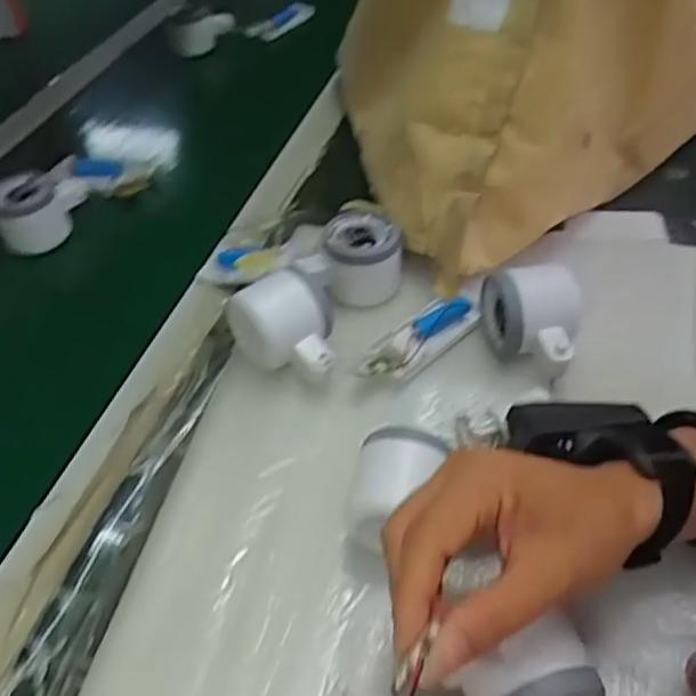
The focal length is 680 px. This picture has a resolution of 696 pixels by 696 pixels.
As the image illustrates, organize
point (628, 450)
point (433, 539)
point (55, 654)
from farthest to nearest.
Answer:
point (55, 654), point (628, 450), point (433, 539)

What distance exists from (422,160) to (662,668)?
0.359 m

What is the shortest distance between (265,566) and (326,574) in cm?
3.7

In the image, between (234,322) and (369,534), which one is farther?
(234,322)

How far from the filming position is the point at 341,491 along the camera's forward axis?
40.7cm

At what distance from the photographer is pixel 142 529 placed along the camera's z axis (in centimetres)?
41.2

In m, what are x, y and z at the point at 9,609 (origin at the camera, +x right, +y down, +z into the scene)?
(-0.187, 0.145, 0.377)

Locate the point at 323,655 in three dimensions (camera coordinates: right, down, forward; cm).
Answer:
(-1.3, 16.1, 35.6)

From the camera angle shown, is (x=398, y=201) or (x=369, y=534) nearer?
(x=369, y=534)

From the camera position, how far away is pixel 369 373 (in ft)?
1.487

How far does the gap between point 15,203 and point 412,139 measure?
0.343m

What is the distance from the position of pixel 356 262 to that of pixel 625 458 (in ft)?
0.791

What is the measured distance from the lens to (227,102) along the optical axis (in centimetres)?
106.0

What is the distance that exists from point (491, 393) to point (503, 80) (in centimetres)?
21.9

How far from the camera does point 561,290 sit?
0.465m

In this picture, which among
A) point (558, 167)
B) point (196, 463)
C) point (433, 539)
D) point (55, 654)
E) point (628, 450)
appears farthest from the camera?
point (558, 167)

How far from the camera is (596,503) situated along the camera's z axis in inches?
11.19

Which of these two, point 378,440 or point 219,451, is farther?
point 219,451

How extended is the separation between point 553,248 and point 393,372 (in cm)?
19.4

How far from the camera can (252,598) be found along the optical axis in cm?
38.5

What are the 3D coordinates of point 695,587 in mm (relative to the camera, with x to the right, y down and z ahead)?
(183, 126, 359)

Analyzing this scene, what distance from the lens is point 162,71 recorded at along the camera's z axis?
3.311 feet

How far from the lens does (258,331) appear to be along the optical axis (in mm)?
453
